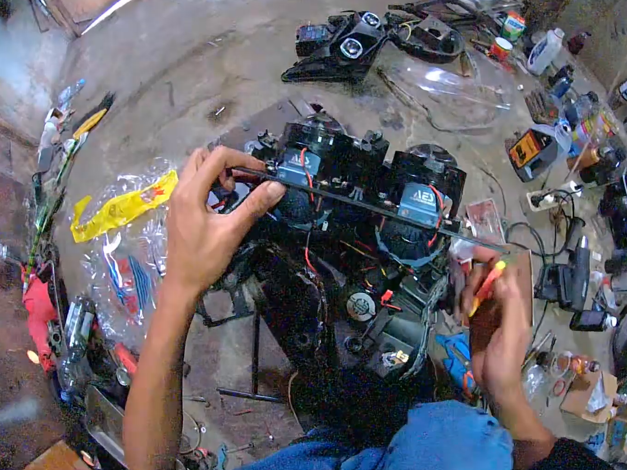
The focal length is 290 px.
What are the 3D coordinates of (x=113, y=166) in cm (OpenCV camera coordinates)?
(-71.5, -23.6, 79.8)

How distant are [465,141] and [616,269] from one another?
0.738 m

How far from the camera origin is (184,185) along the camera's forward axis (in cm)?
23.6

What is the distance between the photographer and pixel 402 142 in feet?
2.365

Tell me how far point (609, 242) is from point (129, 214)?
5.161 feet

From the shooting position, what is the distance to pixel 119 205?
716 mm

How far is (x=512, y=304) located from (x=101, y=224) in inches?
38.72

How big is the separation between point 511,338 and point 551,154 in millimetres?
566

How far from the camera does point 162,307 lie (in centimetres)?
23.9

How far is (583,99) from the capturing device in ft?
1.883

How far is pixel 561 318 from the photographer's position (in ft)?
1.845

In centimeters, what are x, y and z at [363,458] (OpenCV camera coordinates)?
(6.1, 34.1, 32.8)

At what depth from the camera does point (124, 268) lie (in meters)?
0.664

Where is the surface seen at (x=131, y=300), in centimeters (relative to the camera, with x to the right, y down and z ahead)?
(-50.0, 17.2, 64.2)

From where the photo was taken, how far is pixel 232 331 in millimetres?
653

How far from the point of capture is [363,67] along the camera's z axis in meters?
0.747

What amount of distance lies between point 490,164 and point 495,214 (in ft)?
0.532

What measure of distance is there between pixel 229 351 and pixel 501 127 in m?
0.999
